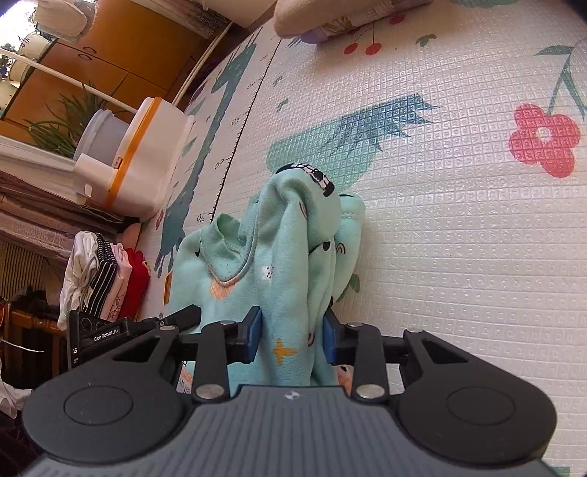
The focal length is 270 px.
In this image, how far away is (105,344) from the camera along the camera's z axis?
0.651 feet

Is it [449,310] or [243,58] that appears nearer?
[449,310]

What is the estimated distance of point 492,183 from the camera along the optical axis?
13.2 centimetres

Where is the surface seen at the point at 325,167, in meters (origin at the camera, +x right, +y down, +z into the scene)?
(0.035, -0.075, 0.250)

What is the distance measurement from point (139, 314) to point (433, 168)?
2.174 ft

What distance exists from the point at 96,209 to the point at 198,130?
40.4cm

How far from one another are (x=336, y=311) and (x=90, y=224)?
0.89m

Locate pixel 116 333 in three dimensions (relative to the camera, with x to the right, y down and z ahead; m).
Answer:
(-0.158, 0.079, 0.203)

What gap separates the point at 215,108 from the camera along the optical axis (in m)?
0.64

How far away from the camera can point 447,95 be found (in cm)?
16.9

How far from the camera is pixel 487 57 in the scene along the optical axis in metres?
0.14

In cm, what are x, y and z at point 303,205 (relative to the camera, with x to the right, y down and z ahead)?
(0.7, -2.1, 13.5)

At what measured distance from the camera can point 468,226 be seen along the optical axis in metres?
0.14

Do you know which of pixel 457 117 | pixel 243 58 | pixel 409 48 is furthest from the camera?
pixel 243 58

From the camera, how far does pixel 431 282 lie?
0.15 meters

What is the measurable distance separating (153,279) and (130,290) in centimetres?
6.3

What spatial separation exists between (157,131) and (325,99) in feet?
2.06

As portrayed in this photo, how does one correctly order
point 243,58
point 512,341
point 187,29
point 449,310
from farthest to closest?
point 187,29, point 243,58, point 449,310, point 512,341

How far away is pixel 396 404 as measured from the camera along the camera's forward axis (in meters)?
0.05

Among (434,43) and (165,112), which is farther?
(165,112)

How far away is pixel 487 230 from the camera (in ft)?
0.42

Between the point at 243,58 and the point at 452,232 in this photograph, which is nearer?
the point at 452,232

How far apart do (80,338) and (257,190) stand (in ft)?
0.93
